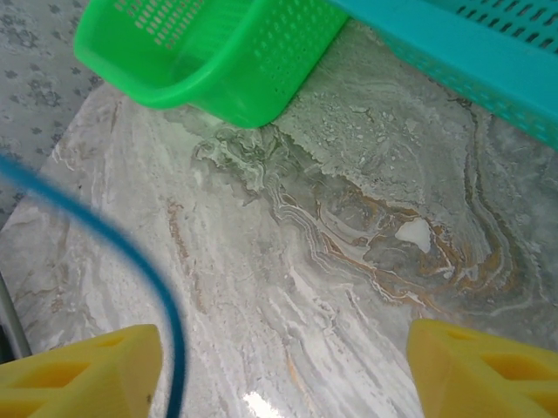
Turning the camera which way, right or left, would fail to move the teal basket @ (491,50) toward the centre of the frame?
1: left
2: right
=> 1
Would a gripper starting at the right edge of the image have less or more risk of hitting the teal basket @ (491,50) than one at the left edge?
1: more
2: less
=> 1
